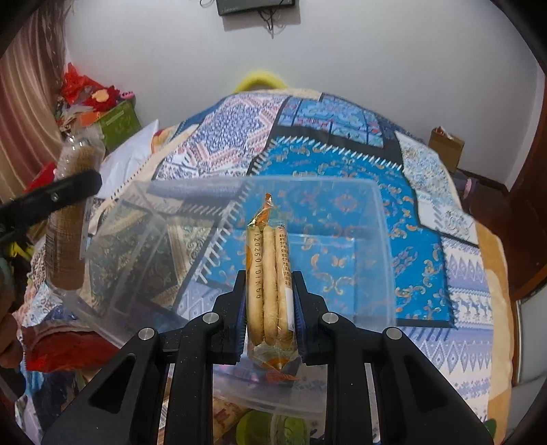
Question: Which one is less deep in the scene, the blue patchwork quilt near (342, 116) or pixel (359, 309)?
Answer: pixel (359, 309)

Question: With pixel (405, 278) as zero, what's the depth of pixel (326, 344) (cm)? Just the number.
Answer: -9.9

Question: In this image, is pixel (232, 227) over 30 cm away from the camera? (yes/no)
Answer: No.

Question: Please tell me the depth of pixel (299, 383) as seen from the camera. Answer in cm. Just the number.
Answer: 12.8

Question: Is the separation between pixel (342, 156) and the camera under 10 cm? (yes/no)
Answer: No.

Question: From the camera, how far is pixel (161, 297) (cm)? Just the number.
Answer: 19.2

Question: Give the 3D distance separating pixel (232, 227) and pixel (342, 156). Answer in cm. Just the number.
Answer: 19.8

